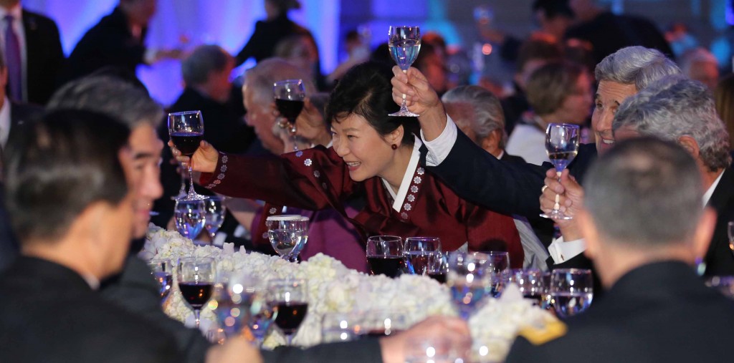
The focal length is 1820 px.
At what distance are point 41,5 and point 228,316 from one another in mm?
11635

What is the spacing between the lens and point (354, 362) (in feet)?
11.6

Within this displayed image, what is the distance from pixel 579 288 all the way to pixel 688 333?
1228mm

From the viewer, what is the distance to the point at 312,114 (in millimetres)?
8075

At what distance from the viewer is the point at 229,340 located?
3.43 metres

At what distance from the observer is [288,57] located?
42.8 ft

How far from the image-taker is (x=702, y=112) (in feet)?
17.5

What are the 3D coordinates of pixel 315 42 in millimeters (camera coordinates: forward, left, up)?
(14112, 403, 1079)

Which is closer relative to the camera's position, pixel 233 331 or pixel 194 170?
pixel 233 331

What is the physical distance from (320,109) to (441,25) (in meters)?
11.7

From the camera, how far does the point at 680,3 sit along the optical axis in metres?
19.8

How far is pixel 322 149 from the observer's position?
6.74m

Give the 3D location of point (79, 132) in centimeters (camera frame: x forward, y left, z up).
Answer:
(305, 48, 8)

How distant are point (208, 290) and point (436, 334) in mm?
1166

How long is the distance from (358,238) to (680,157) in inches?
162

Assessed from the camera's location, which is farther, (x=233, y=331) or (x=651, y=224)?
(x=233, y=331)

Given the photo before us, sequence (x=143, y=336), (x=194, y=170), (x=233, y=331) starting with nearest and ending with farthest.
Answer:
(x=143, y=336)
(x=233, y=331)
(x=194, y=170)

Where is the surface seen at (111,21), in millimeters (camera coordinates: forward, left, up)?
(12511, 1758, 1104)

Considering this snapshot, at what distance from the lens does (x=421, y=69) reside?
12.4 meters

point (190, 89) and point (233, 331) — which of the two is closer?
point (233, 331)

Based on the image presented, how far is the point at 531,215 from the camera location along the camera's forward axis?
613cm

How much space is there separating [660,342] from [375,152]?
3.46 m

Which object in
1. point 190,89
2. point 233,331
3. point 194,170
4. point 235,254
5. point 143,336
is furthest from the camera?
point 190,89
